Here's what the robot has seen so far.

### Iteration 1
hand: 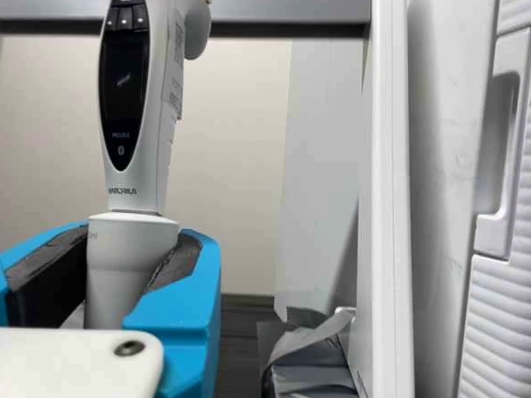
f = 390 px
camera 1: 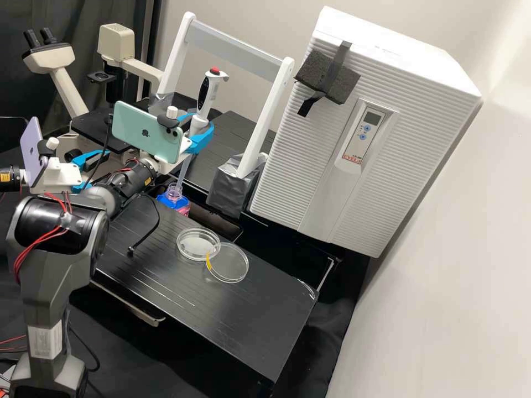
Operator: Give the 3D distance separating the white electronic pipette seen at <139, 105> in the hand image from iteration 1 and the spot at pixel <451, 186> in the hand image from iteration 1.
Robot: Close to 186 mm.

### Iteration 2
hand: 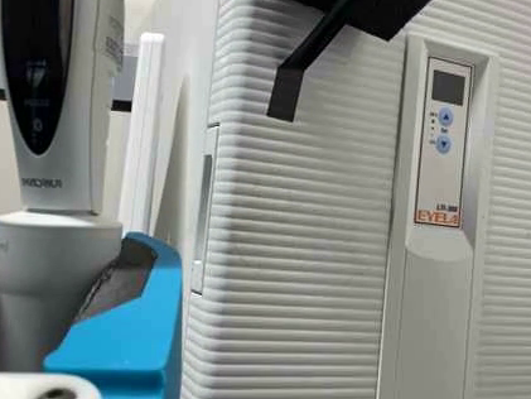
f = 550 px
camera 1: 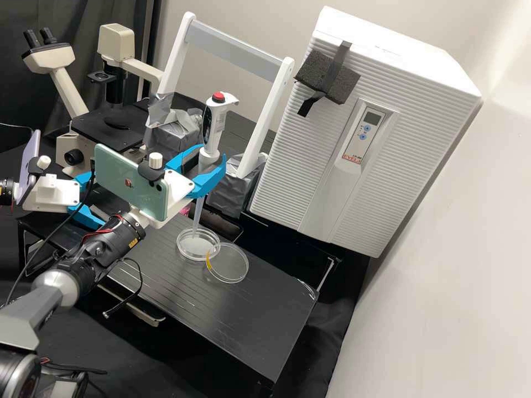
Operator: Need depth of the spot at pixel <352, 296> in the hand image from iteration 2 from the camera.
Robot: 372 mm.
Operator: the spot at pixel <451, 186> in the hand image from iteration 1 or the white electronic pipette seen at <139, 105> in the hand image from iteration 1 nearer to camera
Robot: That would be the white electronic pipette seen at <139, 105> in the hand image from iteration 1.
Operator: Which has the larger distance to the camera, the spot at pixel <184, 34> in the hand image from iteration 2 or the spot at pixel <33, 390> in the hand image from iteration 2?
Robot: That's the spot at pixel <184, 34> in the hand image from iteration 2.
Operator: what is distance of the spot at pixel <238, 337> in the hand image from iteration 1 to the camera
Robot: About 576 mm.
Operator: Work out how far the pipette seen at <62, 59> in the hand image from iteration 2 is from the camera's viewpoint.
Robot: 107 mm.
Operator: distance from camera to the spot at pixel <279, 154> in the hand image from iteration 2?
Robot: It's about 352 mm away.
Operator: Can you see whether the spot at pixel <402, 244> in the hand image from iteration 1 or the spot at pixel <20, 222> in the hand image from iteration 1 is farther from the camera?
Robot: The spot at pixel <20, 222> in the hand image from iteration 1 is more distant.
